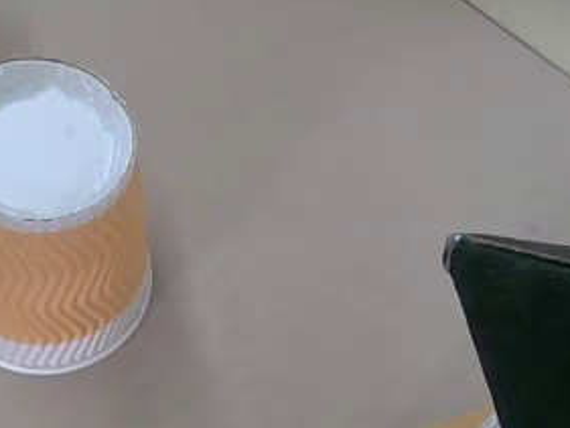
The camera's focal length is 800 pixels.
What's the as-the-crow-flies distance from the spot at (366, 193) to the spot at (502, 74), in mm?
94 mm.
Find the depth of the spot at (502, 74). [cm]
36.6 cm.
